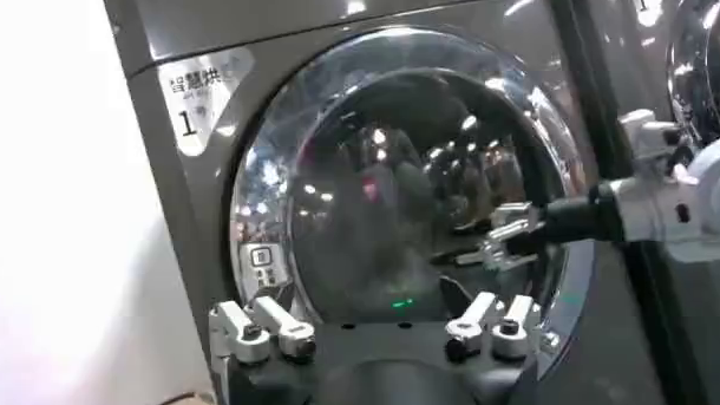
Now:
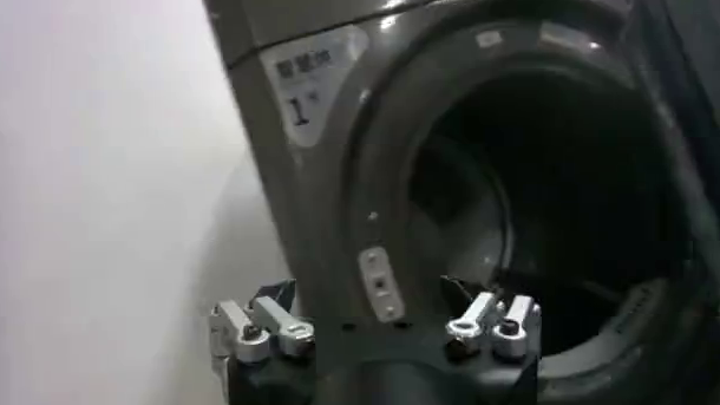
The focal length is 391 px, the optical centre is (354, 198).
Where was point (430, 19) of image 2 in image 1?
[313, 45]
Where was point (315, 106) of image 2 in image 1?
[203, 120]
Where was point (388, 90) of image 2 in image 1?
[270, 108]
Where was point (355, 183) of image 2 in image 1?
[236, 189]
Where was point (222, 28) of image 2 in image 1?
[123, 43]
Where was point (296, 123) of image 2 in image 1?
[185, 133]
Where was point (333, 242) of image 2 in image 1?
[213, 240]
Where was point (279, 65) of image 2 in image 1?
[172, 80]
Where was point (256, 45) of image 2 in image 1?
[153, 60]
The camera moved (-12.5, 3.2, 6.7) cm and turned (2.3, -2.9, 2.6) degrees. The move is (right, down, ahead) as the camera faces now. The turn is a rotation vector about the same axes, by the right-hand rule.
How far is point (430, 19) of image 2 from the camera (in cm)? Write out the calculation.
Match in image 1: (313, 45)
Lens distortion: small
With the camera's turn undone = (313, 45) rotated by (-2.3, 2.9, -2.6) degrees = (327, 65)
Shift in x = 327 - 430 = -103 px
Pixels from centre = 327 - 354 = -27 px
Depth = (focal length * move right - pixels from centre * move ahead) / shift = (391 * (-12.5) - (-27) * 6.7) / (-103) = (-4887.5 - (-180.9)) / (-103) = -4706.6 / (-103) = 45.7 cm
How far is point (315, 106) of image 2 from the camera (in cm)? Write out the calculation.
Match in image 1: (203, 120)
Lens distortion: small
With the camera's turn undone = (203, 120) rotated by (-2.3, 2.9, -2.6) degrees = (223, 144)
Shift in x = 223 - 315 = -92 px
Pixels from centre = 223 - 354 = -131 px
Depth = (focal length * move right - pixels from centre * move ahead) / shift = (391 * (-12.5) - (-131) * 6.7) / (-92) = (-4887.5 - (-877.7)) / (-92) = -4009.8 / (-92) = 43.6 cm
